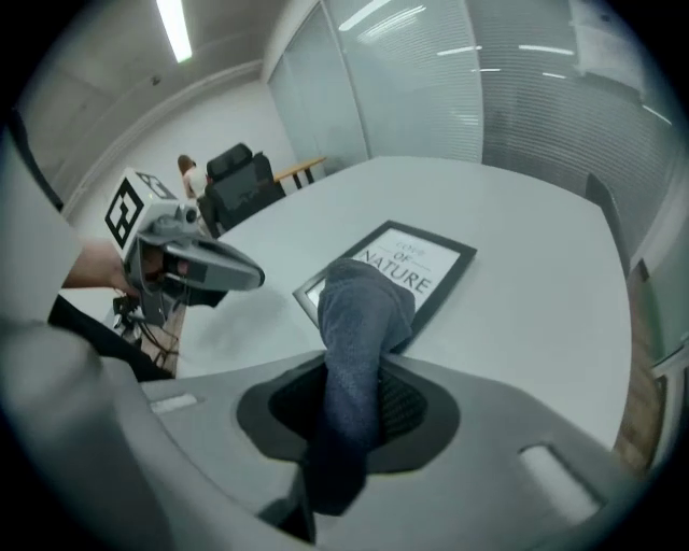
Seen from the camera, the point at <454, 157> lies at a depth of 33.9 in.
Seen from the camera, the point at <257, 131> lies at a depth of 98.2 in.
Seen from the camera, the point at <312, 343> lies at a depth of 6.6 in.
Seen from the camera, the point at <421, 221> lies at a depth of 10.5 in.
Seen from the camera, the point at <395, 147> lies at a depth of 47.2 in.
